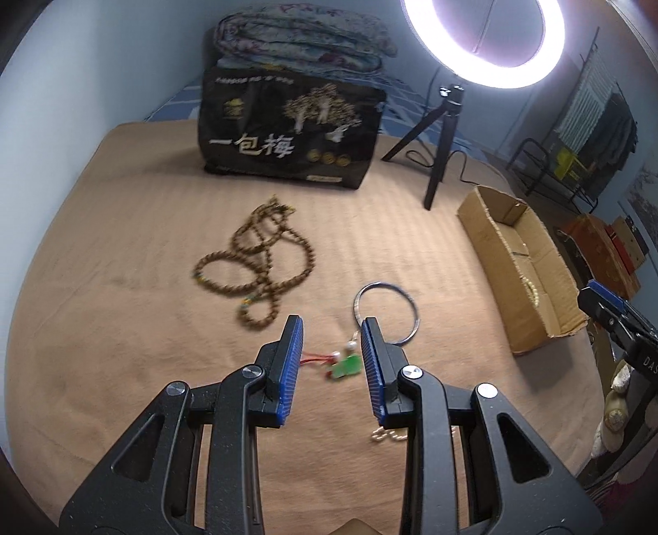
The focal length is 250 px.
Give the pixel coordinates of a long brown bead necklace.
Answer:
[255,263]

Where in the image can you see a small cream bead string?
(388, 436)

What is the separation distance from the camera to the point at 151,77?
0.391m

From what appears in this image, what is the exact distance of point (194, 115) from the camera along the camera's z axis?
1.458 feet

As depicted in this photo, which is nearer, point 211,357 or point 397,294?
point 211,357

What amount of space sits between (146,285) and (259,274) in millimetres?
119

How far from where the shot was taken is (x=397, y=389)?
0.071m

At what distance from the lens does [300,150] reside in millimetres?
306

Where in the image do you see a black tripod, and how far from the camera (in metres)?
(440, 144), 0.334 metres

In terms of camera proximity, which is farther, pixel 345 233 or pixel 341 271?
pixel 345 233

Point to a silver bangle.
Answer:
[386,312]

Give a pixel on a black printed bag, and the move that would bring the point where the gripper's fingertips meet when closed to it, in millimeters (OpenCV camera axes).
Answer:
(288, 127), offset (-53, -202, 156)

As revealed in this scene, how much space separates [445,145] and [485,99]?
1.737 metres

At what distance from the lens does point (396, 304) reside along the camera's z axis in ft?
0.836

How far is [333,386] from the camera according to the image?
194 mm

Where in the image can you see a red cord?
[317,359]

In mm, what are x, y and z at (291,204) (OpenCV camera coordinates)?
(-48, -69, 310)

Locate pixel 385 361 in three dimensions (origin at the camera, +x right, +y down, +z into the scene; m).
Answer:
(0.019, 0.035, 0.081)

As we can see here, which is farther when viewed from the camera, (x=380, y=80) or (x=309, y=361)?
(x=380, y=80)

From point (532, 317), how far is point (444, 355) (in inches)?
4.68

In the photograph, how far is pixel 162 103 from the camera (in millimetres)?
494

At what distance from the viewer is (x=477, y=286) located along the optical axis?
0.975 feet

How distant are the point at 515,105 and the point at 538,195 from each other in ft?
2.499
